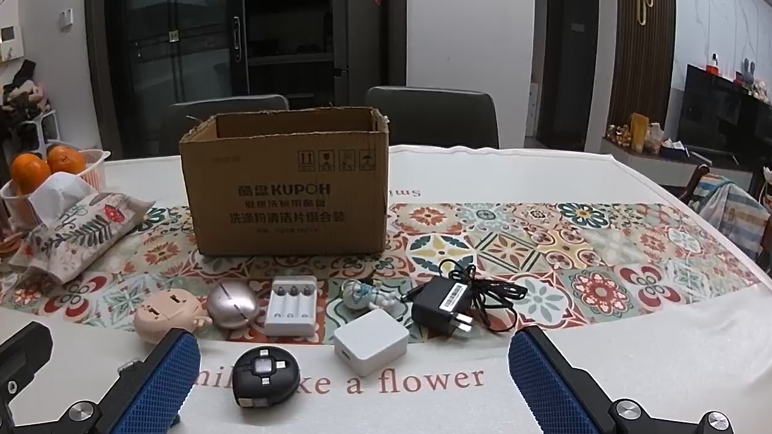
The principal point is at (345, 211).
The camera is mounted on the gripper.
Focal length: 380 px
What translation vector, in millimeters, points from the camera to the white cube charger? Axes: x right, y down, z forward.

15, 97, 298

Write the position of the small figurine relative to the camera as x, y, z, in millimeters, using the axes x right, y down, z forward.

14, 68, 353

